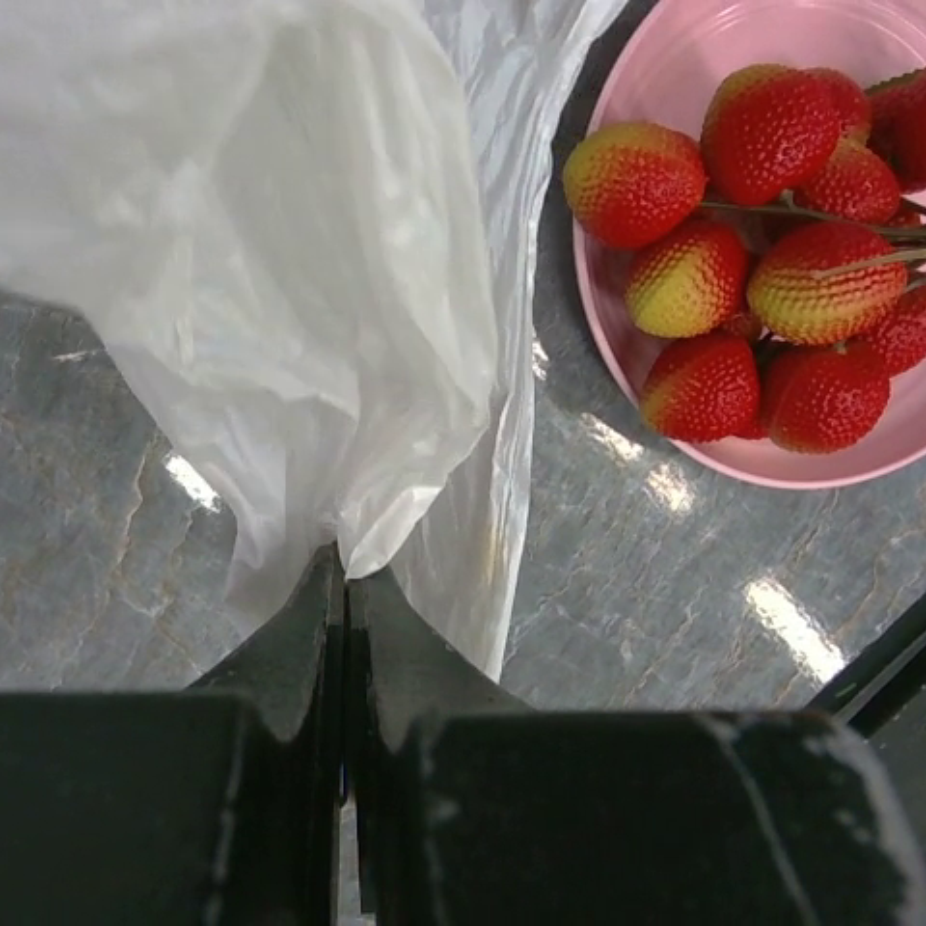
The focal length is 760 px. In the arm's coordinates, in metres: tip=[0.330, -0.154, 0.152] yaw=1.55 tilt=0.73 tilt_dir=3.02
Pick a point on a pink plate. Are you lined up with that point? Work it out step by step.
Pink plate: at (691, 43)
Spot straight below the gripper: (320, 459)
Gap right in the picture ~ 0.133 m
Gap up in the picture ~ 0.148 m
Picture right, in the arm's axes = (cos(yaw), sin(yaw)) = (cos(1.55), sin(1.55)) = (0.021, 1.000)
Picture up, in the arm's axes = (-sin(yaw), cos(yaw)) = (-1.000, 0.021)
Move = gap right * picture right + gap up * picture up = 0.133 * (0.021, 1.000) + 0.148 * (-1.000, 0.021) = (-0.145, 0.136) m
New position = tip + move = (0.330, -0.154) + (-0.145, 0.136) = (0.185, -0.018) m
Length of the move = sqrt((-0.145)**2 + 0.136**2) = 0.199 m
Lined up (within 0.02 m)? 0.199 >= 0.02, so no
